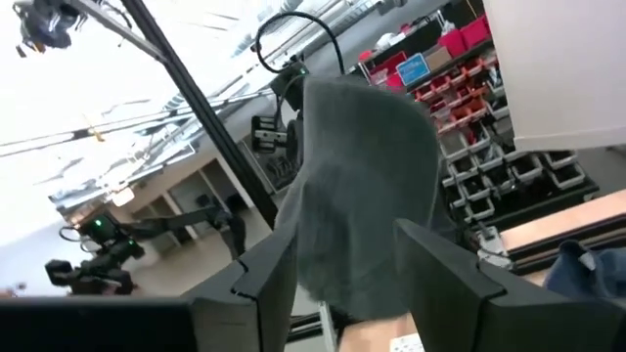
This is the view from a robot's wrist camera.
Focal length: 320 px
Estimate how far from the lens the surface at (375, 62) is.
About 4415mm.
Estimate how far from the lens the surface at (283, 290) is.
About 78mm.
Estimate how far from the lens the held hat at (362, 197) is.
About 142mm.
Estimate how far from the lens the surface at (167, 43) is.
About 733mm.
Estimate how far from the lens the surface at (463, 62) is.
About 2051mm.
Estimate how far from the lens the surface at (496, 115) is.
About 2068mm.
